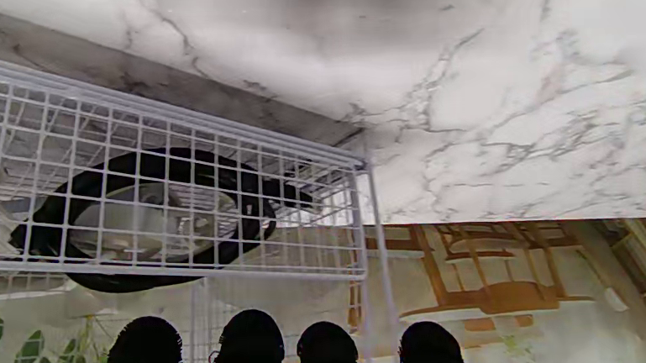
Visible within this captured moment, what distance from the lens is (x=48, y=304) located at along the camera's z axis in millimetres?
680

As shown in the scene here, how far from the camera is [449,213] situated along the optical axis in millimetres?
564

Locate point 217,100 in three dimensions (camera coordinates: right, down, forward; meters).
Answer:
(-0.062, -0.048, 0.273)

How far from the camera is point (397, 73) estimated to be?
0.854ft

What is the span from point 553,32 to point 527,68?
33 mm

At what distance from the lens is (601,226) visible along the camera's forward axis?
1.020 meters

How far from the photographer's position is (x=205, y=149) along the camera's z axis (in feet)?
0.912

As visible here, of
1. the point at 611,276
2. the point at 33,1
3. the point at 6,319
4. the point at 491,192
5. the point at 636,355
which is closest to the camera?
the point at 33,1

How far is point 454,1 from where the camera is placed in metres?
0.207

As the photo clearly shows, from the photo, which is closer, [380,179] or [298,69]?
[298,69]

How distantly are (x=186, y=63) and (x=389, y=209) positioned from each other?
327 millimetres

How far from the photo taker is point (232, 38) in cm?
22.1

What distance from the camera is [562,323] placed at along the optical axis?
2.723ft

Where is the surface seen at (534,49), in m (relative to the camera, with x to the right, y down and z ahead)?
(0.117, -0.073, 0.246)

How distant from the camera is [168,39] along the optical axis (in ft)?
0.716

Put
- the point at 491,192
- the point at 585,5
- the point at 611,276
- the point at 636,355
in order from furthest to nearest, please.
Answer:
the point at 611,276 → the point at 636,355 → the point at 491,192 → the point at 585,5

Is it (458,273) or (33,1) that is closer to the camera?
(33,1)

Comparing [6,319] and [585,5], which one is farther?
[6,319]

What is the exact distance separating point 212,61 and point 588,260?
3.154ft

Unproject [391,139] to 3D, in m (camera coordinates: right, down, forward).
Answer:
(0.052, -0.031, 0.345)

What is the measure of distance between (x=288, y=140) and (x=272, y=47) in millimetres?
63

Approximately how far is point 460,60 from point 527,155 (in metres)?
0.185

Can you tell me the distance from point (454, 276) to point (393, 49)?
675 mm
